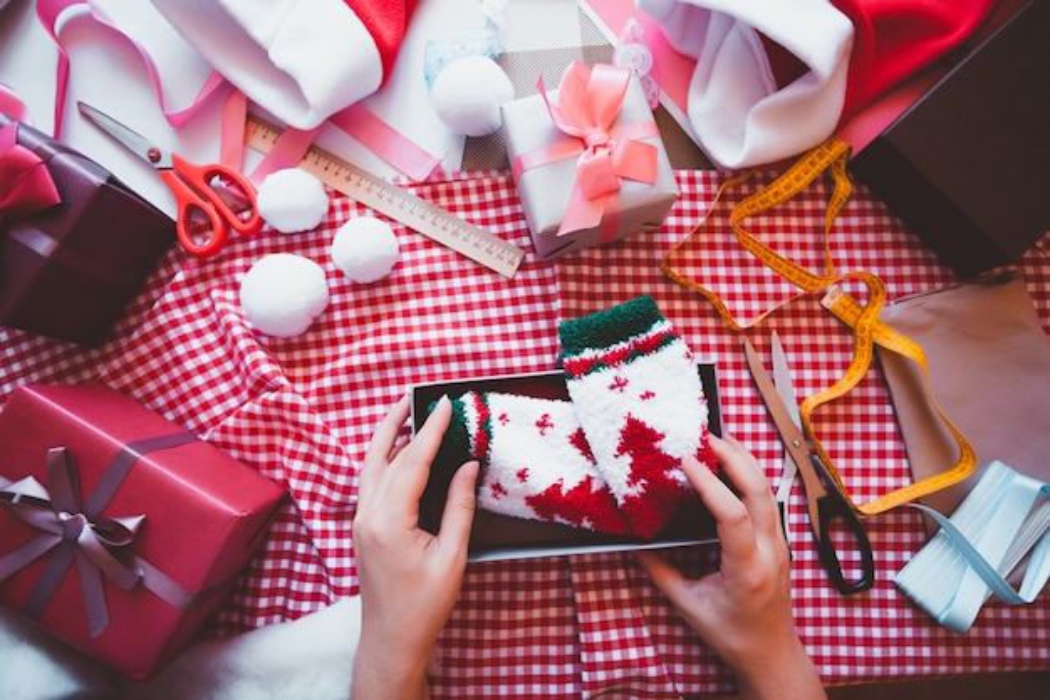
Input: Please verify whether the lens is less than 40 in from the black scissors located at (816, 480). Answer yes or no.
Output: yes
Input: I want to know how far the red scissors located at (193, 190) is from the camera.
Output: around 22.7 in
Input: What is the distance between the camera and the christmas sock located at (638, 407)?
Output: around 18.6 in
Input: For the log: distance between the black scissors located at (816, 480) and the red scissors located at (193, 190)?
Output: around 19.7 in
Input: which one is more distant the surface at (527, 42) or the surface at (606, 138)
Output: the surface at (527, 42)
